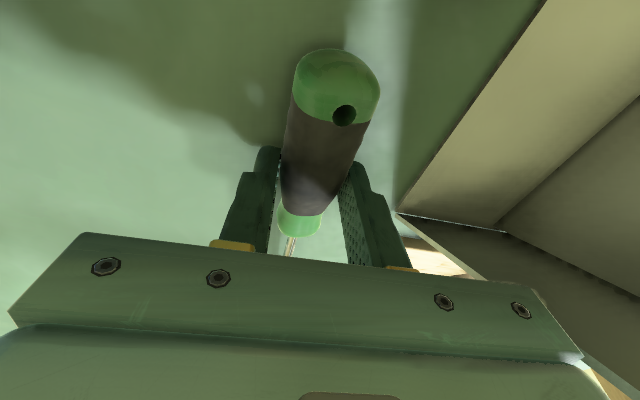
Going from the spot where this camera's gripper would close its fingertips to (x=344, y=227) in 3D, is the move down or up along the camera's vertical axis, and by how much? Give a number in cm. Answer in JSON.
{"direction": "down", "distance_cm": 2.8}

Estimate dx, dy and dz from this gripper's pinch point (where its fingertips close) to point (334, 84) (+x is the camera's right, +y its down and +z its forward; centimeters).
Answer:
(1.0, -2.2, -5.7)

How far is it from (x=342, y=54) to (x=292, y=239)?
11.4cm

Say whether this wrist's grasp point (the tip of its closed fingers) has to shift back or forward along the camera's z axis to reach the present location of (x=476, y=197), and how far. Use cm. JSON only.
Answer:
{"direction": "forward", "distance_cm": 4.5}

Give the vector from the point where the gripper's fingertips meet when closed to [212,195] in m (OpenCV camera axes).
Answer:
(-0.066, 0.013, 0.036)

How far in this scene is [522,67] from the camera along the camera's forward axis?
0.134 m

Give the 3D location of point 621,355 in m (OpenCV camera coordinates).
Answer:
(0.091, 0.047, 0.086)

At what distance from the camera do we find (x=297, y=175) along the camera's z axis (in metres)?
0.124

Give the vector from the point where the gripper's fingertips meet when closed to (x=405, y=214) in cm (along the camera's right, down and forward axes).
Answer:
(6.9, 2.7, 5.9)

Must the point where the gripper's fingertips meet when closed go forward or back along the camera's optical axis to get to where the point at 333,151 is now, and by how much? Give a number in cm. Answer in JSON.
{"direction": "back", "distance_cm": 3.8}

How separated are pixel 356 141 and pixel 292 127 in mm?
26

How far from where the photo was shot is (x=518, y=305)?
70 mm

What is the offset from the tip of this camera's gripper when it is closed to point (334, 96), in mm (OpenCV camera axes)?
(10, -19, -56)

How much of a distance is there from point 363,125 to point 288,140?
0.104 ft

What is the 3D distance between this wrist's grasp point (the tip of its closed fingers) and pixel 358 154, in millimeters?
35

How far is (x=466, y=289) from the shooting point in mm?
71

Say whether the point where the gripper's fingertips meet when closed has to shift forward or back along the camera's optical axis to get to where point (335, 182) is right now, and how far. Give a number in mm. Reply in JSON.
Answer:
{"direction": "back", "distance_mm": 22}

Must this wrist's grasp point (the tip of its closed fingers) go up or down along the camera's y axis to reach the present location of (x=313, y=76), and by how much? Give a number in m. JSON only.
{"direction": "up", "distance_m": 0.026}

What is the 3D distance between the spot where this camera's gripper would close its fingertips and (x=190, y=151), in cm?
7.0

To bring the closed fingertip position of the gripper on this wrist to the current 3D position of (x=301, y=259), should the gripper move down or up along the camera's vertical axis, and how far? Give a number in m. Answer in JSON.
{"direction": "down", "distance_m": 0.030}
